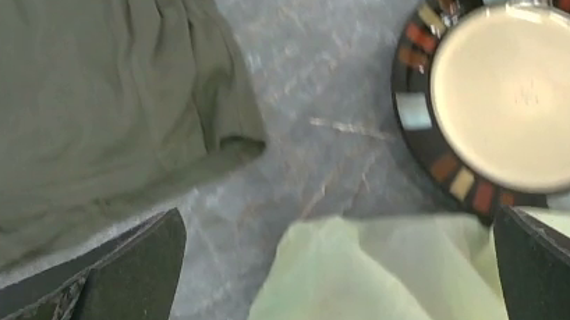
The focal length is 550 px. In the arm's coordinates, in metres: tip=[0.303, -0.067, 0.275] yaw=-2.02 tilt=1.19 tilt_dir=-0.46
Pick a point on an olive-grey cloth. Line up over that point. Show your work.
Olive-grey cloth: at (71, 61)
Going straight down, the gripper lands at: (336, 273)
Error right in the image ~ -0.198 m
Error up in the image ~ 0.159 m
Image right, in the arm's axes = (cos(yaw), sin(yaw)) = (cos(-2.02), sin(-2.02)) = (-0.434, -0.901)
Image up, in the arm's axes = (-sin(yaw), cos(yaw)) = (0.901, -0.434)
Move = error right * image right + error up * image up = -0.198 * (-0.434, -0.901) + 0.159 * (0.901, -0.434) = (0.229, 0.109) m
Goal = tip + move = (0.303, -0.067) + (0.229, 0.109) = (0.532, 0.042) m
Distance to move = sqrt(0.229**2 + 0.109**2) = 0.254 m
Already lined up (within 0.02 m)? 0.254 >= 0.02, so no
